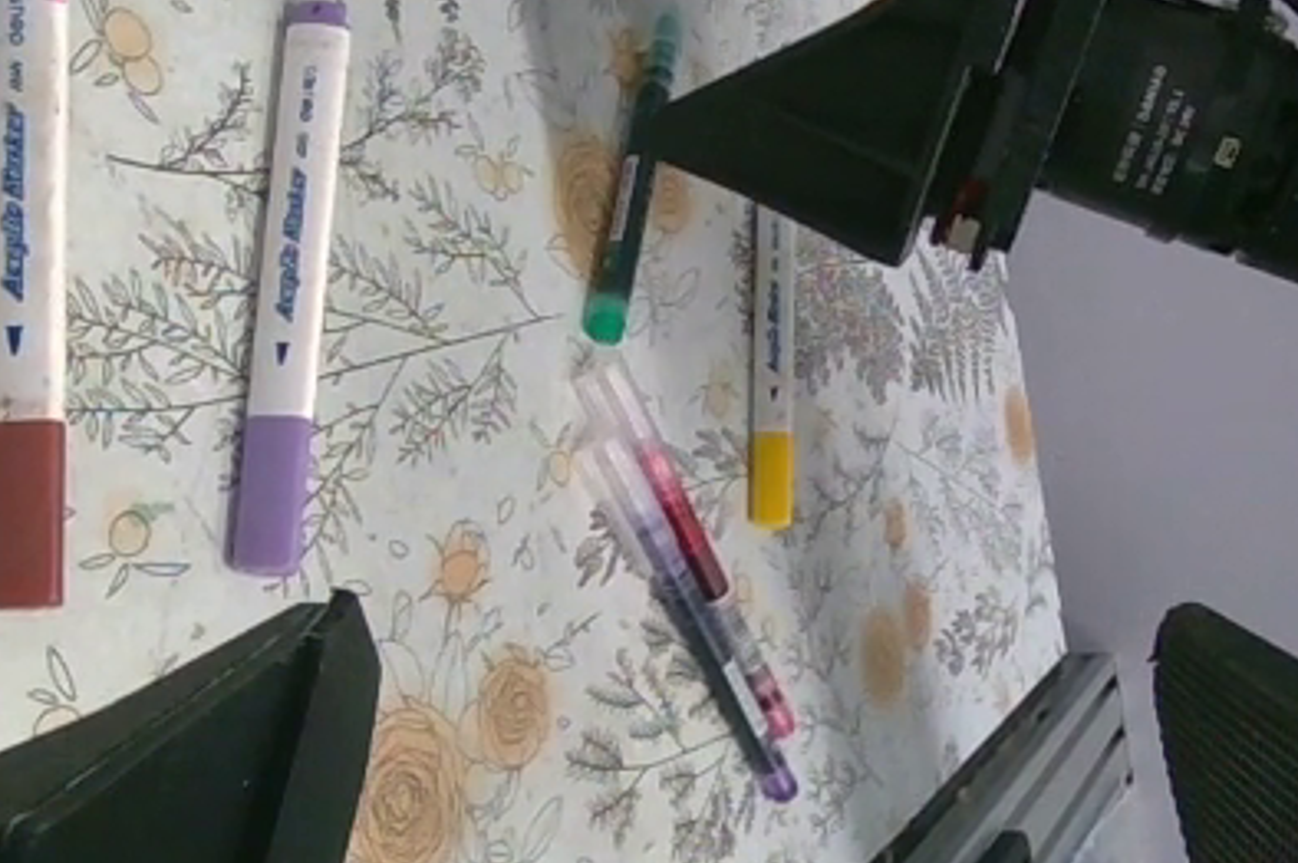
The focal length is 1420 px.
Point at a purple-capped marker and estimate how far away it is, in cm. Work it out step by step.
Pixel: (317, 27)
Opposite edges: (263, 575), (324, 2)
Apparent size = √((324 - 263)² + (575 - 2)²) = 576 px
Actual size ≈ 12.1 cm
Distance from the camera = focal length × actual size / apparent size = 1420 × 12.1 / 576 = 29.8 cm
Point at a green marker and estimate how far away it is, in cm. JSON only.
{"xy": [607, 307], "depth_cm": 39.0}
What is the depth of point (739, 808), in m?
0.43
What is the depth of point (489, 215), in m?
0.36
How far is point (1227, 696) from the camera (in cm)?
12.3
